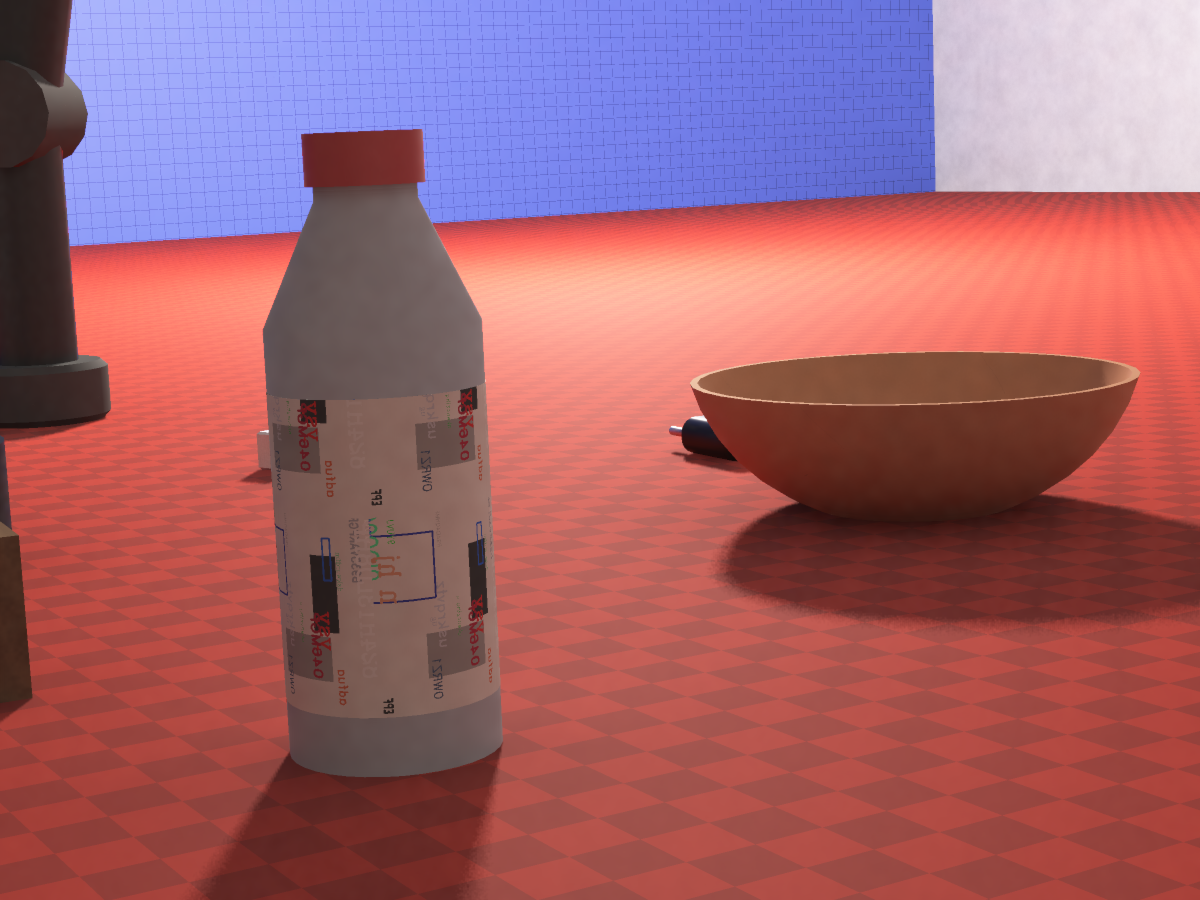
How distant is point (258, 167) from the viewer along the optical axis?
12.608ft

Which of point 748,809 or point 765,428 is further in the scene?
point 765,428

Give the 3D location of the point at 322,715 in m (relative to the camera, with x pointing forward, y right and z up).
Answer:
(0.511, -0.069, -0.066)

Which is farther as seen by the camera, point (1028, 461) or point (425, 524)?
point (1028, 461)

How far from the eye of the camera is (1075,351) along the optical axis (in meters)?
1.37

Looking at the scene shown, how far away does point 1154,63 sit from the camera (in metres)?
4.08

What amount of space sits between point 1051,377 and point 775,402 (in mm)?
173

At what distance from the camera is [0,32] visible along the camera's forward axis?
3.867 ft

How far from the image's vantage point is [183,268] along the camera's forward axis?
9.207ft

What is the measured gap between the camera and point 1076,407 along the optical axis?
2.519ft

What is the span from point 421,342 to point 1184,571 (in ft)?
1.06

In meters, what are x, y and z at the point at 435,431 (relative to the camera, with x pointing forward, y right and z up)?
(0.501, -0.040, 0.004)

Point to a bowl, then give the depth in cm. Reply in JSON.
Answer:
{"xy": [915, 440], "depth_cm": 75.8}

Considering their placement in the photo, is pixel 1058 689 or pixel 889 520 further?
pixel 889 520

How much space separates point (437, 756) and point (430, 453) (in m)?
0.08

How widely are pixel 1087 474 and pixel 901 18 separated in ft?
12.58

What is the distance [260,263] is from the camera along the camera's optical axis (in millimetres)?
2852

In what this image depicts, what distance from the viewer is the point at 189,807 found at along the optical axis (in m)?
0.49
